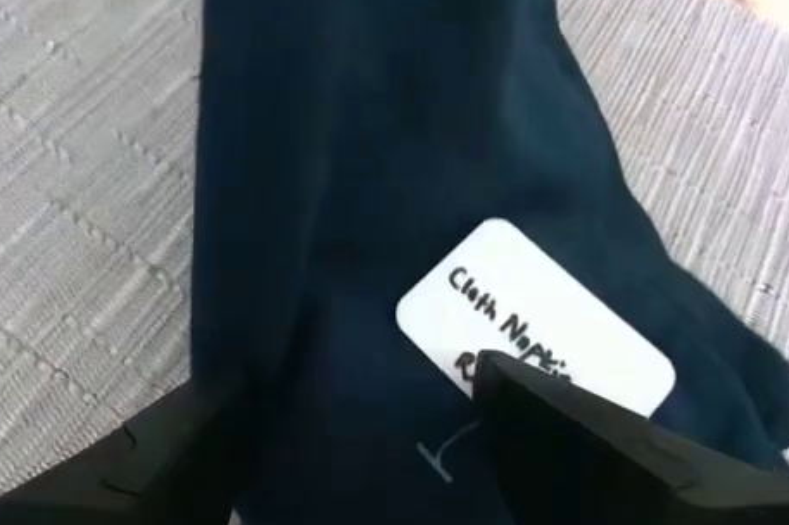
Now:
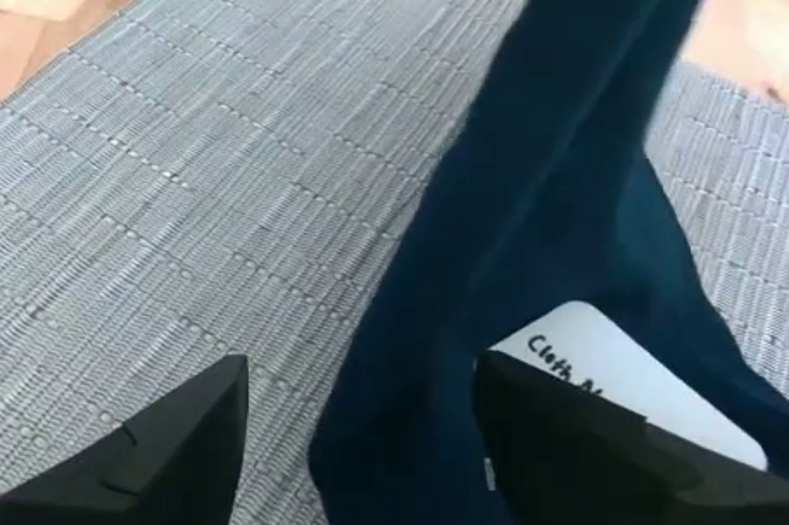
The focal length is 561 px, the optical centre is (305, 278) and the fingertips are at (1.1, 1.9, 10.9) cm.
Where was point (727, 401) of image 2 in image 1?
[656, 328]
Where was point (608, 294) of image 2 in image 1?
[521, 205]
